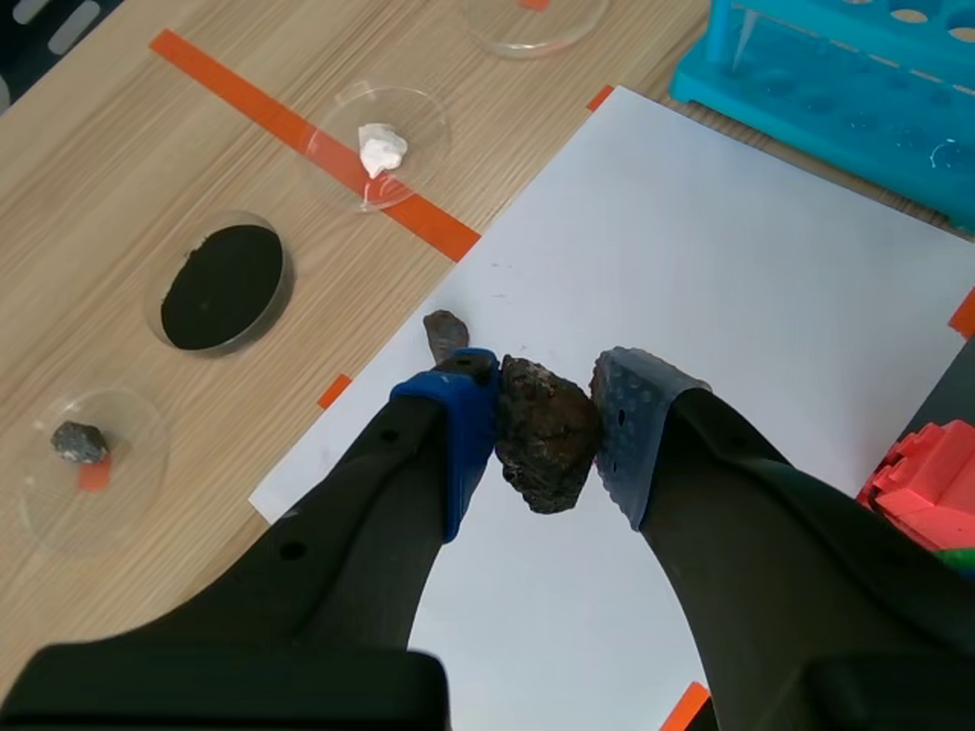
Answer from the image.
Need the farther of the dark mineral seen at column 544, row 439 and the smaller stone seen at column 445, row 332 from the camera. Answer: The smaller stone
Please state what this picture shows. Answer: The picture shows a gripper holding a dark, rough, rock-like lump above a white sheet on a wooden surface, with clear dishes and a blue rack nearby.
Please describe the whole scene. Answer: A wooden tabletop holds a white sheet with orange tape at its edges, and a dark gripper with blue and grey tips extends over it. To the left are clear round dishes, including one with a white lump, one with a black substance and one with a dark grey lump. A bright blue rack with holes stands at the upper right, and a red object is partly visible at the right edge.
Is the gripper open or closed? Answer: Closed around a dark lump.
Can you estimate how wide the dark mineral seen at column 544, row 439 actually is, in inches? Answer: 1.0 in
